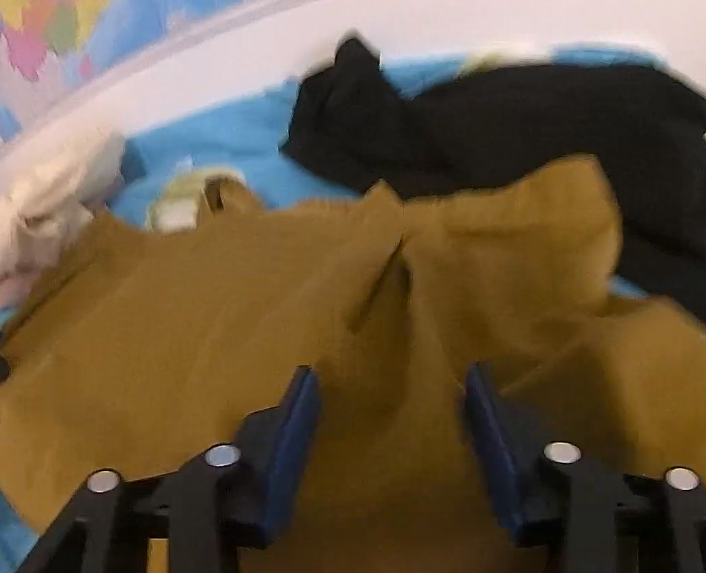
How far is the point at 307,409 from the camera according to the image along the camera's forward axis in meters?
0.101

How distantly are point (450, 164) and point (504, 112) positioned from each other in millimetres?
53

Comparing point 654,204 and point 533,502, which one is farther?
point 654,204

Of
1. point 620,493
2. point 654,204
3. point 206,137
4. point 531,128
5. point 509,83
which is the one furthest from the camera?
point 206,137

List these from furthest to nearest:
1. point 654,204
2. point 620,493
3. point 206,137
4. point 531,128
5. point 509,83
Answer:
1. point 206,137
2. point 509,83
3. point 531,128
4. point 654,204
5. point 620,493

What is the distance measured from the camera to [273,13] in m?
0.354

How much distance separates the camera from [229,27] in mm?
370

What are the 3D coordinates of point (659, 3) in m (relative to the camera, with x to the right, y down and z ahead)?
(0.284, -0.270, 0.245)

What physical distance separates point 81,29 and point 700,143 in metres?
0.674

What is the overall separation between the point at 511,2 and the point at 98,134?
524 millimetres

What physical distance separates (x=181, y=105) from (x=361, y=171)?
0.986ft

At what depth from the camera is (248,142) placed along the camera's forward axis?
1.430 feet

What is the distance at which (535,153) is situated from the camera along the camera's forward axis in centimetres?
22.6

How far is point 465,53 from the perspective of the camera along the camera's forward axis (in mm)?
347

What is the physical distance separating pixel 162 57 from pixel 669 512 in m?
0.553

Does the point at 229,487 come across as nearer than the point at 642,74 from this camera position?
Yes

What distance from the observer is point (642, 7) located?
256mm

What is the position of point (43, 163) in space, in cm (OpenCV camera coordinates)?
(-37.6, -14.3, 38.5)

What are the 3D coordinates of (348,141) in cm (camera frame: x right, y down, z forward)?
(-0.5, -11.3, 31.4)

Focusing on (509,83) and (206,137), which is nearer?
(509,83)

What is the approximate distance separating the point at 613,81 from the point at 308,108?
0.281 m

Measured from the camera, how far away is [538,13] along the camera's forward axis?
0.299m

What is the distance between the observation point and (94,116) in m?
0.483
